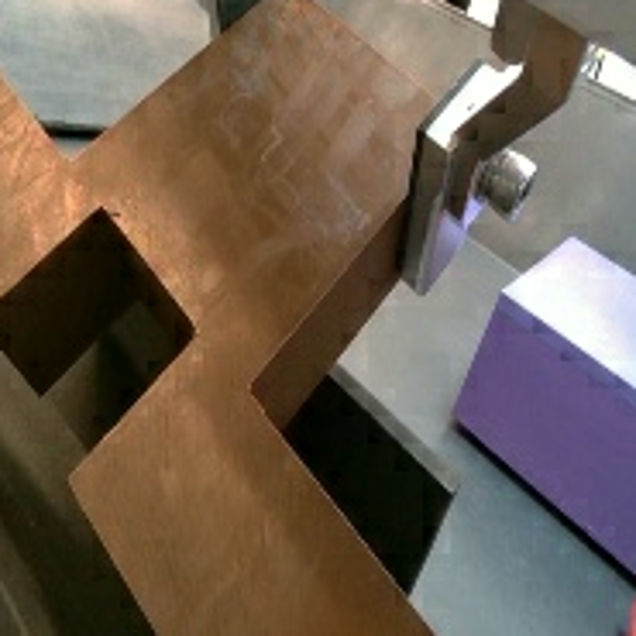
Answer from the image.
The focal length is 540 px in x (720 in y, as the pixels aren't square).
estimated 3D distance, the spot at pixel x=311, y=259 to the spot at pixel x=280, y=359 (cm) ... 1.6
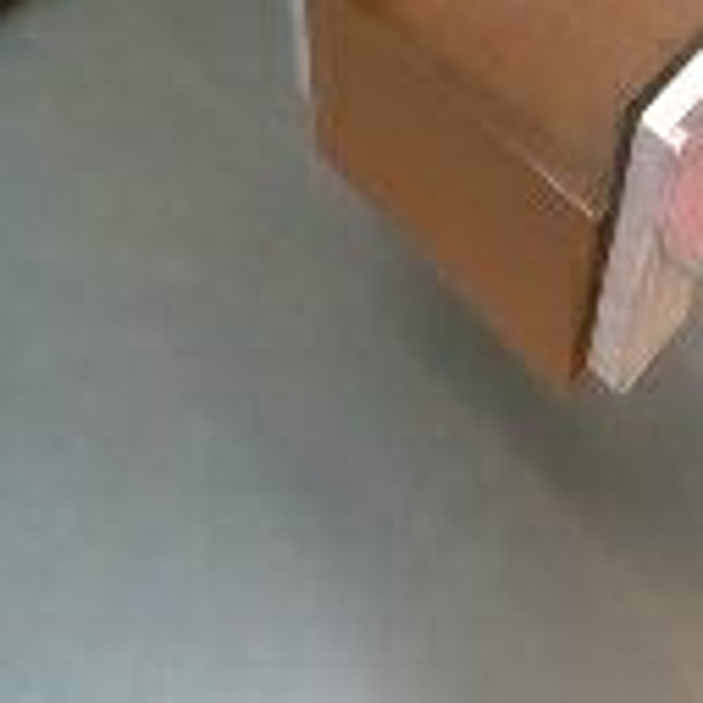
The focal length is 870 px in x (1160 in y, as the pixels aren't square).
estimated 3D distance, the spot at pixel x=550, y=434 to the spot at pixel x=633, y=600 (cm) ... 3.6
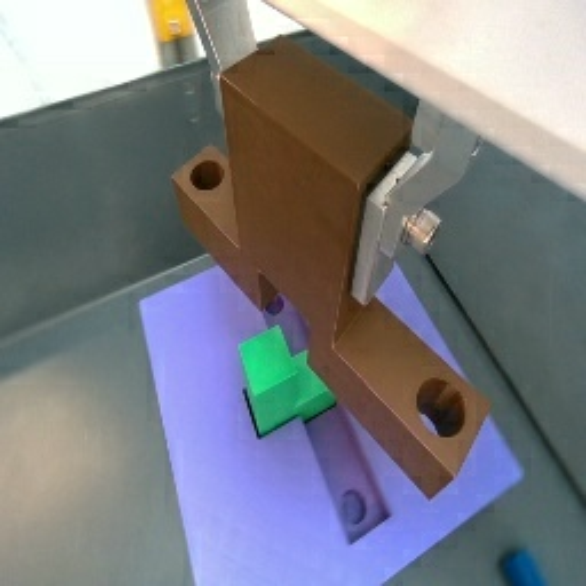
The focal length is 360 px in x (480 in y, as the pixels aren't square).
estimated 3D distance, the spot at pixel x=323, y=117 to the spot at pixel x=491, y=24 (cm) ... 5.5
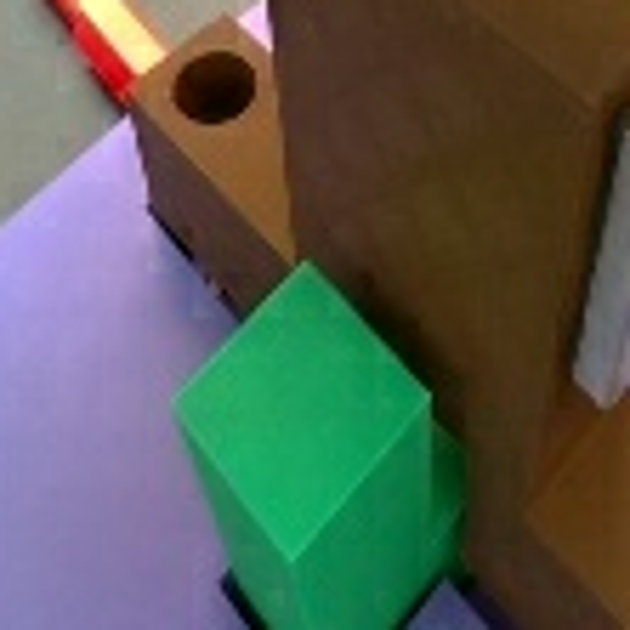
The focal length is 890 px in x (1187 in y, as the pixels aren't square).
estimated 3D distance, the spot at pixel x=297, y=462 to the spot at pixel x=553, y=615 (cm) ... 6.1
